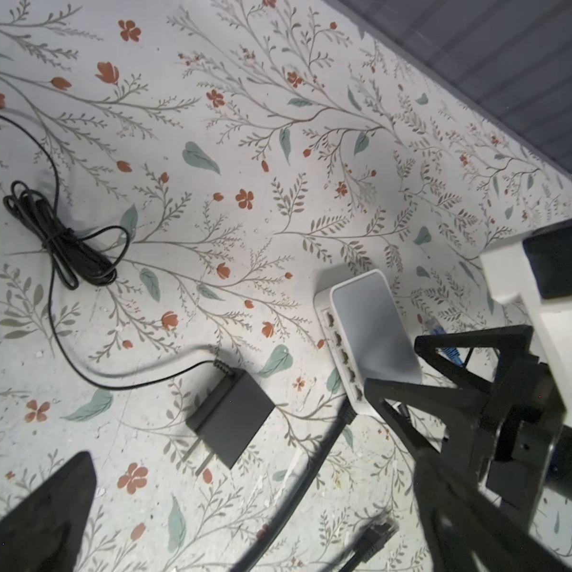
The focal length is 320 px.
The gap from the gripper tips to the black power brick near x=231, y=420 is around 0.116 m.
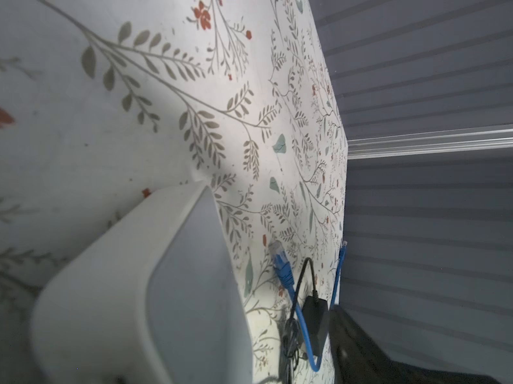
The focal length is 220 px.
The gap from the gripper tips to the black adapter near x=315, y=319 is around 0.194 m.
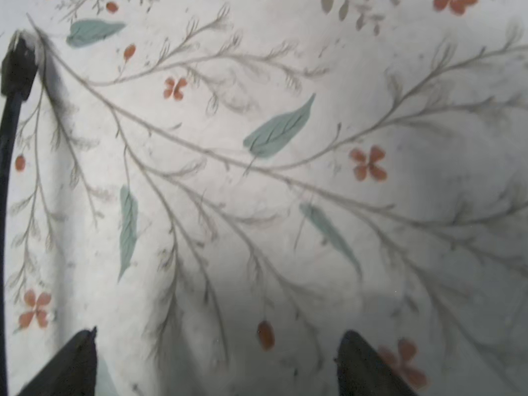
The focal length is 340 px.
The gap from the gripper tips to the black plug near x=20, y=66 is around 0.141 m.
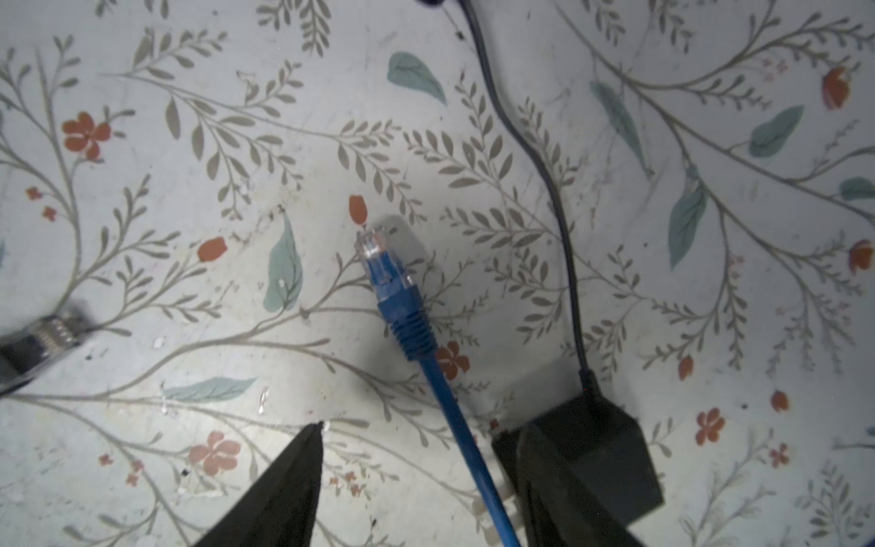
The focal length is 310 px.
The gap from the gripper tips to the blue plug near x=384, y=270 is around 0.051 m.
